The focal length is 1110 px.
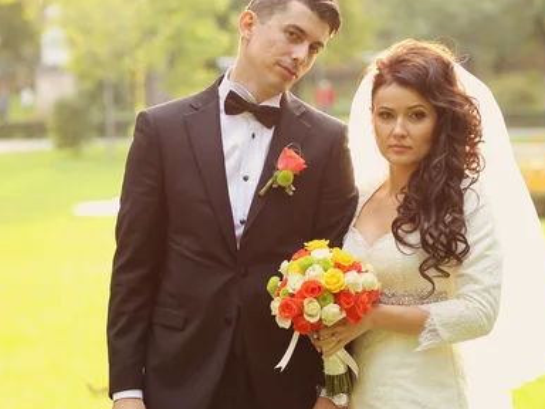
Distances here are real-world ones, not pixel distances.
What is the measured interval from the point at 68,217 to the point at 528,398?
38.8 ft

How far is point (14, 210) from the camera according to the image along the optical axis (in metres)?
20.1

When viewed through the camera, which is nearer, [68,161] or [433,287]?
[433,287]

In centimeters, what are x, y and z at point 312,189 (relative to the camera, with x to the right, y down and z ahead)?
(13, -5, 365)

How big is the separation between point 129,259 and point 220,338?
39cm

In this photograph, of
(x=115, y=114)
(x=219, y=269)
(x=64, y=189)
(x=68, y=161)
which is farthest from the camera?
(x=115, y=114)

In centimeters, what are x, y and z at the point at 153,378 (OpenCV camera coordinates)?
(-39, 57, 363)

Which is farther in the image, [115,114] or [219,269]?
[115,114]

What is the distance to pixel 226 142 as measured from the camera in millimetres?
3677

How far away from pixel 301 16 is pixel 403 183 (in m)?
0.68

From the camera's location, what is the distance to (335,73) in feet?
196

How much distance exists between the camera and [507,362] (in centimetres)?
418

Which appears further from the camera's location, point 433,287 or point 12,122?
point 12,122

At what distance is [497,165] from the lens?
3.91 m

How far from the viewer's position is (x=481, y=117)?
13.1 feet

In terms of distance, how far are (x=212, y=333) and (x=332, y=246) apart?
50cm

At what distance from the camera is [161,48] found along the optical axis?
34.8 metres

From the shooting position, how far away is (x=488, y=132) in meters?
4.00

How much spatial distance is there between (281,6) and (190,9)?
32465 mm

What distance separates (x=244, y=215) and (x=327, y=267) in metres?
0.42

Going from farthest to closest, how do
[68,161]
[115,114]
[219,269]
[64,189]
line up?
[115,114]
[68,161]
[64,189]
[219,269]

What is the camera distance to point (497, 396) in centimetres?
403

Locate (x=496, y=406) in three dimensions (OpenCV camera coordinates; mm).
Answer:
(801, 725, 4033)
